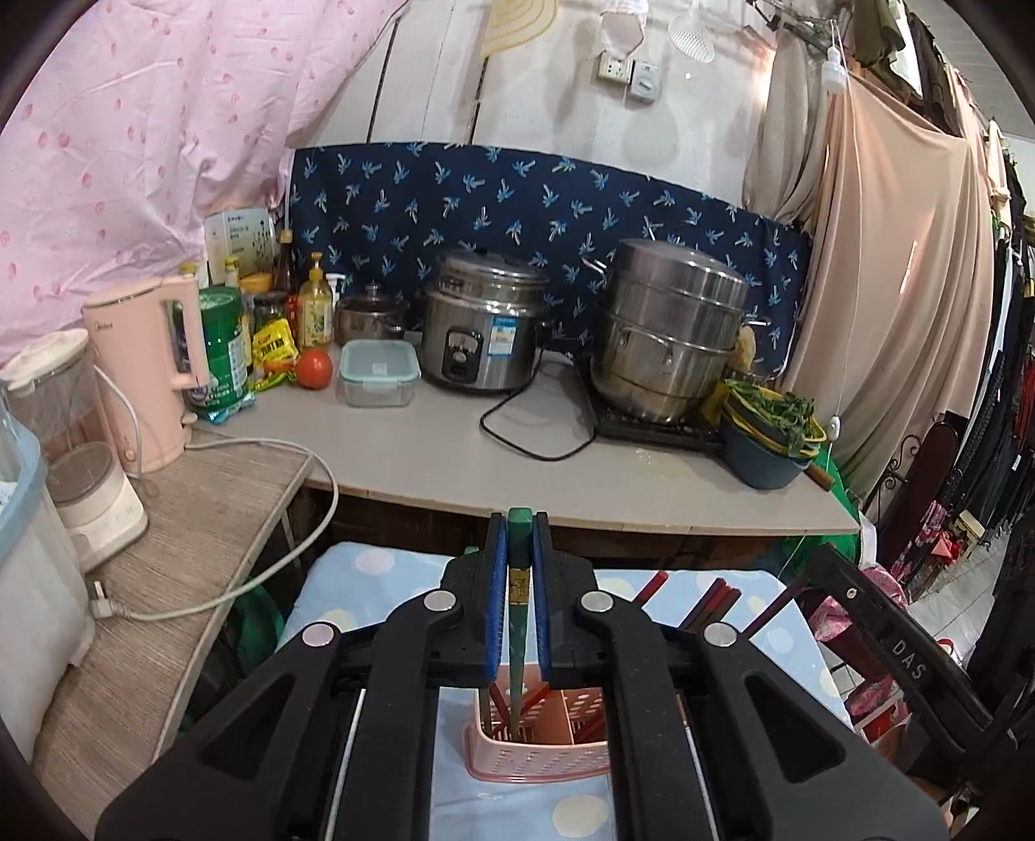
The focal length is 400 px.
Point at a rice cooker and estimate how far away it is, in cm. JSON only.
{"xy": [481, 324], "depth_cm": 70.6}
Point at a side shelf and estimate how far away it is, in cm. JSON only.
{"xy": [193, 518], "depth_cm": 33.6}
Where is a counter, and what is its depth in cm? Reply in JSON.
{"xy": [582, 466], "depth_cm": 64.4}
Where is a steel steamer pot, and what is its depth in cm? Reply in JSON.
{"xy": [673, 330], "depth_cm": 63.4}
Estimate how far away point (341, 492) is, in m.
0.500
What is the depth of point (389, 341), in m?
0.790
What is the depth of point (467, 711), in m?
0.302
